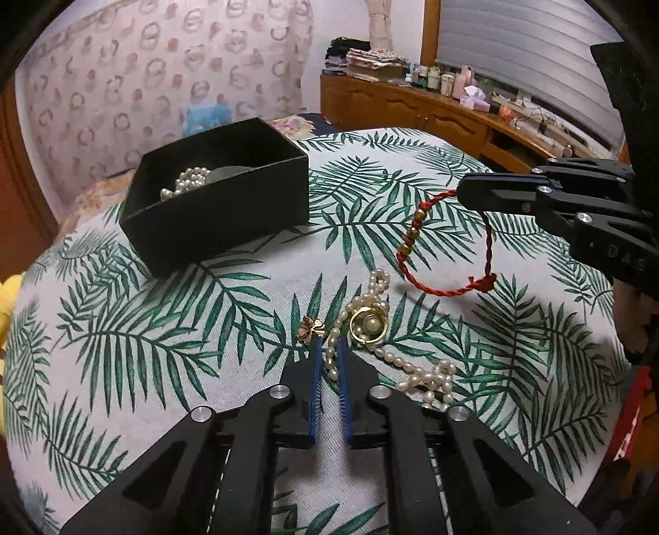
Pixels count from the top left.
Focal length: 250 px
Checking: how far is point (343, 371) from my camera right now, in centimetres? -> 10 centimetres
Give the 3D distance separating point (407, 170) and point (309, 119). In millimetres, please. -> 1265 millimetres
